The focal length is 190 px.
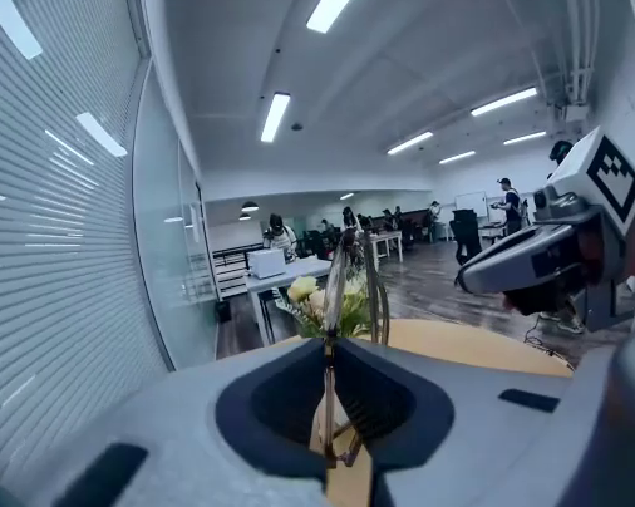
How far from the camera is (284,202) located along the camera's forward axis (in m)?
4.960

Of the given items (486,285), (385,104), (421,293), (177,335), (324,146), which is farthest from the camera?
(324,146)

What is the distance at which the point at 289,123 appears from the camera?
3.699 metres

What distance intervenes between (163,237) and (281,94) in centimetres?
208.3

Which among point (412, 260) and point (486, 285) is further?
point (412, 260)

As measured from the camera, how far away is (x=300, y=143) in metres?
4.122

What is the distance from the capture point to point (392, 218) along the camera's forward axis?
5264 millimetres

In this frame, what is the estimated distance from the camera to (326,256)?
4.165 meters

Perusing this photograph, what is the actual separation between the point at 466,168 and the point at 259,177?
6.281 metres

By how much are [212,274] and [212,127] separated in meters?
2.963

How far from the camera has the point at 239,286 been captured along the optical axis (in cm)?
404.5

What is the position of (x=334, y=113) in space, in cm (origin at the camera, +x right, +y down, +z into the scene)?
(34.3, -303.9, 350.0)

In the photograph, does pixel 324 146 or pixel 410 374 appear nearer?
pixel 410 374

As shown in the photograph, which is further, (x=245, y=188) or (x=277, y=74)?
(x=245, y=188)

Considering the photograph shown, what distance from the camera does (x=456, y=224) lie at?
7.718ft

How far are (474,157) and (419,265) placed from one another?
172.43 inches

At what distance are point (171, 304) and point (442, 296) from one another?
2.971 metres

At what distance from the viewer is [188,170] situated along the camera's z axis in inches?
87.17

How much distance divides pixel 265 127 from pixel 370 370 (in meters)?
3.299

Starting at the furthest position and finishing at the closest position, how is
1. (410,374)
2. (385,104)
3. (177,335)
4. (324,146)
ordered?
(324,146) > (385,104) > (177,335) > (410,374)

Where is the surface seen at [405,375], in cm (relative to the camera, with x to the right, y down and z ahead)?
(3.4, 4.9, 6.3)

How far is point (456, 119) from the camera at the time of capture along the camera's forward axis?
3.392 m

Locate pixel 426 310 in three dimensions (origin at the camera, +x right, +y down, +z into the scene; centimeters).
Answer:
(133.4, 72.0, 209.0)
